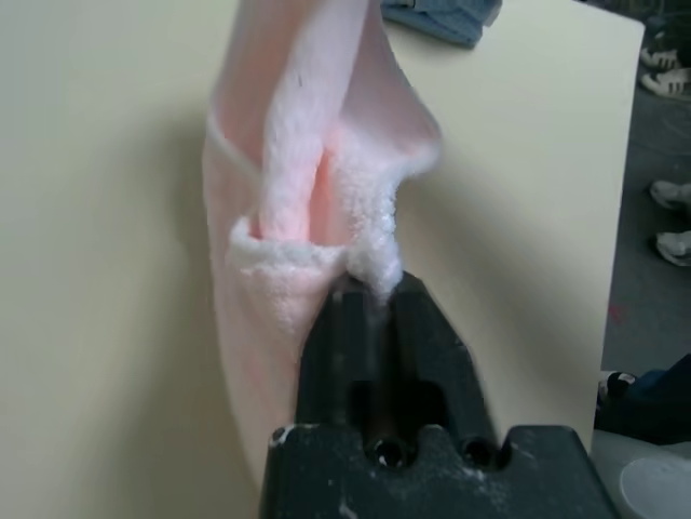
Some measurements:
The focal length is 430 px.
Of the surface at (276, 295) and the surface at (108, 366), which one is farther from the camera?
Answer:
the surface at (108, 366)
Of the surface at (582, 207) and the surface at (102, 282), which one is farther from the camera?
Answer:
the surface at (582, 207)
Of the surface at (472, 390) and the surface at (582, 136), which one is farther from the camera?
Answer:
the surface at (582, 136)
